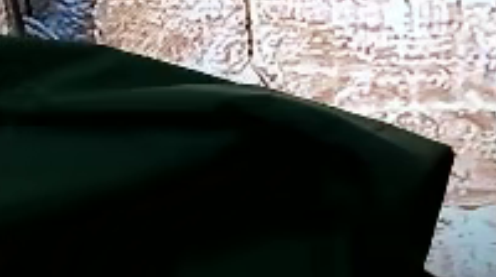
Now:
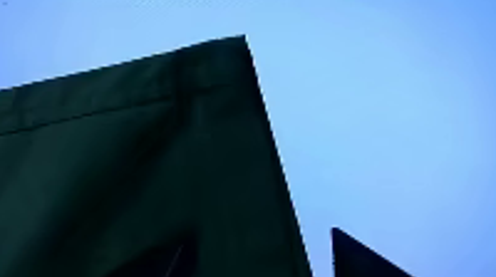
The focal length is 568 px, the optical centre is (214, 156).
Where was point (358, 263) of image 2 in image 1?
on the gripper
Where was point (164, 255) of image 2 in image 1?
on the gripper
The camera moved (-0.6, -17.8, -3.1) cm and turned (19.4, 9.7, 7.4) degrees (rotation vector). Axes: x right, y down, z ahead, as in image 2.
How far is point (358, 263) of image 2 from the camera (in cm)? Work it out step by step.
Same point in image 1: it moves with the camera, so can't triangulate
Estimated depth ≈ 13.8 cm
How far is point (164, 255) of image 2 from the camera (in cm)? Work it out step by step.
Same point in image 1: it moves with the camera, so can't triangulate
Estimated depth ≈ 14.0 cm
